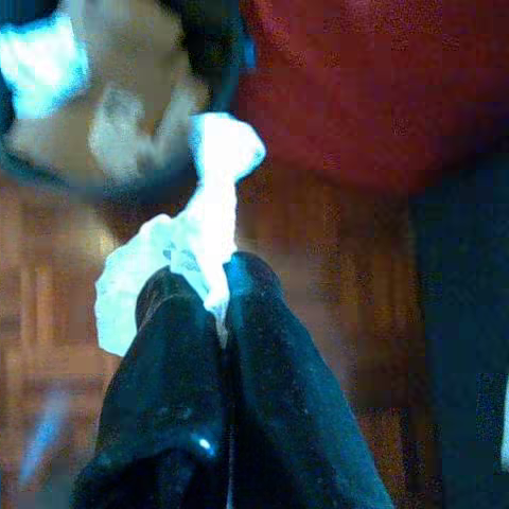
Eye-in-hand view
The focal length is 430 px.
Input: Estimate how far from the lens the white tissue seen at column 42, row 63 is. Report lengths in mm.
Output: 461 millimetres
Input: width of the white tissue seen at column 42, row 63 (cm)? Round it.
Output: 9 centimetres
